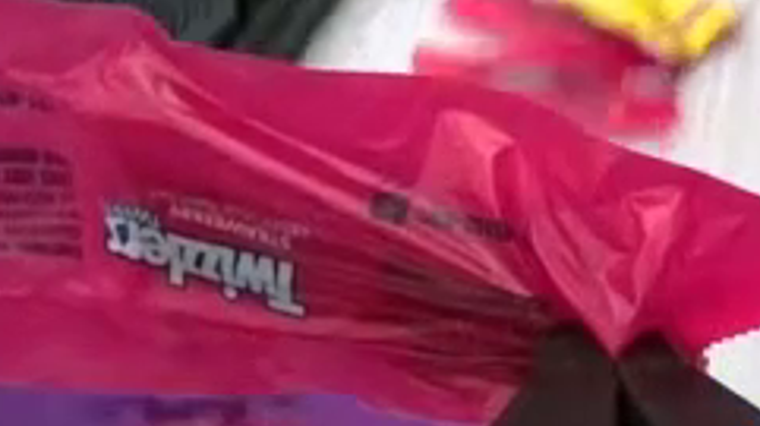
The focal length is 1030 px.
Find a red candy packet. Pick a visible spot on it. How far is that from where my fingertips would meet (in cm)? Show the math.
Where the fingertips would meet: at (611, 394), depth: about 11.0 cm
Red candy packet: at (225, 222), depth: about 11.9 cm
Ahead = object depth - fingertip depth = 11.9 - 11.0 = 0.9 cm
Right of the fingertips: about -4.4 cm
Down from the fingertips: about -1.8 cm
Straight-line distance = sqrt(ahead^2 + right^2 + down^2) = sqrt(0.9^2 + (-4.4)^2 + (-1.8)^2) = 4.8 cm
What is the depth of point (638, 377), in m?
0.09
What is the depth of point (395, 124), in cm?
11.6
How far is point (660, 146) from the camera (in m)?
0.43
